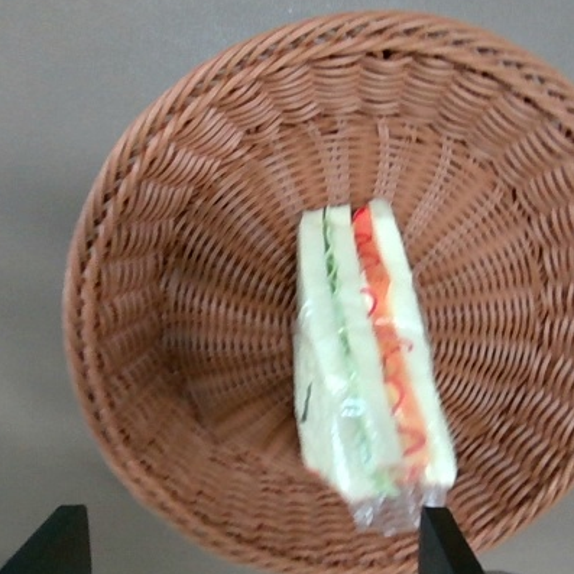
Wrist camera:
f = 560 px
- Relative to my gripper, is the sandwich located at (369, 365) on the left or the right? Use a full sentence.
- Aligning the TCP with the sandwich located at (369, 365) requires a shift to the right.
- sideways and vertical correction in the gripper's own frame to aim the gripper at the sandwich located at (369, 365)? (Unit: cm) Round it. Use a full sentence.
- It's 4 cm to the right and 3 cm up in the gripper's frame.
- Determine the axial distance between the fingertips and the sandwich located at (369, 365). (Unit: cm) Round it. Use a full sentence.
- Moving straight along its axis, the tool tip reaches the level of the sandwich located at (369, 365) after 8 cm.
